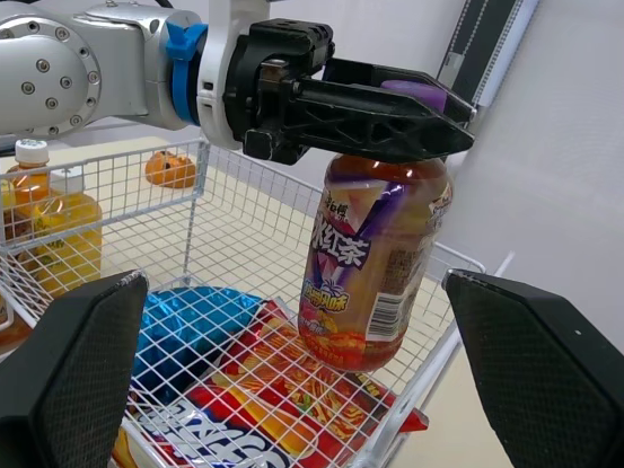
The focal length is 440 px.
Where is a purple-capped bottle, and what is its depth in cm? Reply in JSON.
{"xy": [381, 210], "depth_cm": 20.9}
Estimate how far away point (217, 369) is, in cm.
31.1
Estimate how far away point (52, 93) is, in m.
0.212
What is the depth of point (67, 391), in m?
0.063
